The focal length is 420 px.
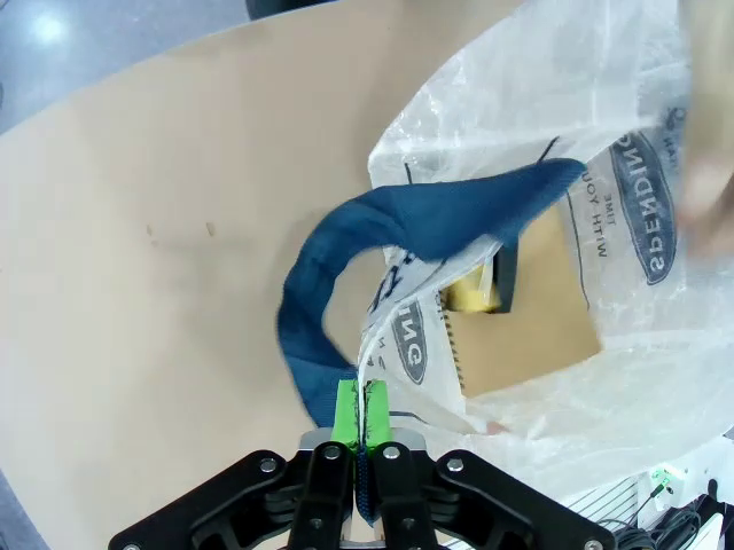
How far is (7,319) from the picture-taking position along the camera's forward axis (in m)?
0.314

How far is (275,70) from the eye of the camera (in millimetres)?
351

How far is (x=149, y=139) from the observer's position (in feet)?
1.100

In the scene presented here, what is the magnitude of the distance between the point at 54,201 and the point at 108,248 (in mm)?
82

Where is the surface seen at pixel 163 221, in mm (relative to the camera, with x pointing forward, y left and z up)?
(342, 184, 53)

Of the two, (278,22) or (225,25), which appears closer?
(278,22)

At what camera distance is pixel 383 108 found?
1.214ft

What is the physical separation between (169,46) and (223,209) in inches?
44.96

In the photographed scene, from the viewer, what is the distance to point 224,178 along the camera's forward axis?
350mm

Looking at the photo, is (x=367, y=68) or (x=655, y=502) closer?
(x=367, y=68)

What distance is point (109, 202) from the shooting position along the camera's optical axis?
33.2 cm

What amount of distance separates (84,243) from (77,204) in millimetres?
39

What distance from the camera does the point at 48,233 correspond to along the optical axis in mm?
321

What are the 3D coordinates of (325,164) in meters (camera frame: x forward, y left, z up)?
(0.364, 0.038, 0.105)

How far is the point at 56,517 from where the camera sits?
0.328 meters

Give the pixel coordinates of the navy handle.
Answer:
(390, 229)

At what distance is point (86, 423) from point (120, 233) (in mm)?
196

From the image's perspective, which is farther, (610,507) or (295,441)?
(610,507)

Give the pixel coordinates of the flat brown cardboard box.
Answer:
(533, 332)
